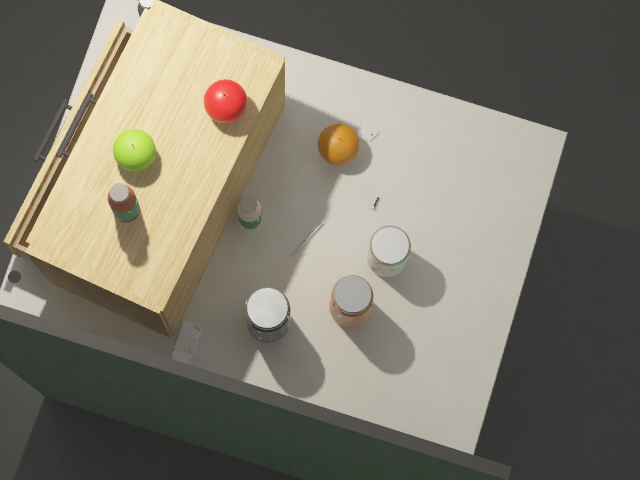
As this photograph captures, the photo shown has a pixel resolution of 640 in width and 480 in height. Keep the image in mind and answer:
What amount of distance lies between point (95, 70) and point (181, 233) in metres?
0.399

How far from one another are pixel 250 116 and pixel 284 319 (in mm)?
356

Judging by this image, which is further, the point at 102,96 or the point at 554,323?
the point at 554,323

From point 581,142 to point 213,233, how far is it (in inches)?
53.89

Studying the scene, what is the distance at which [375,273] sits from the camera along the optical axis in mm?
2909

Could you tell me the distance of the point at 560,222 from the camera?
381.9cm

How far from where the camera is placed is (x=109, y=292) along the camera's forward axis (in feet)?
8.657

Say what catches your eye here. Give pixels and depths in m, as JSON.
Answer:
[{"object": "key", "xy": [367, 130], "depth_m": 2.967}]

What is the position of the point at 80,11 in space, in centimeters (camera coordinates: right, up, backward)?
(-59.1, 56.4, -390.7)

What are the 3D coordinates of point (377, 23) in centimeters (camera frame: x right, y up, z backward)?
(14.2, 53.5, -391.7)

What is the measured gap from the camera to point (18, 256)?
9.473ft

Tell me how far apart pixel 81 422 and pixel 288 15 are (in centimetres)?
111.4

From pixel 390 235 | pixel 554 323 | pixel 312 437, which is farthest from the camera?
pixel 554 323

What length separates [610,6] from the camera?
393.9 centimetres

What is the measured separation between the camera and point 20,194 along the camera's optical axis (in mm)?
3806

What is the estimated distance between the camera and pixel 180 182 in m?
2.662

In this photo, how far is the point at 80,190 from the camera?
265.5cm

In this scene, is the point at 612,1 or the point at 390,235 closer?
the point at 390,235
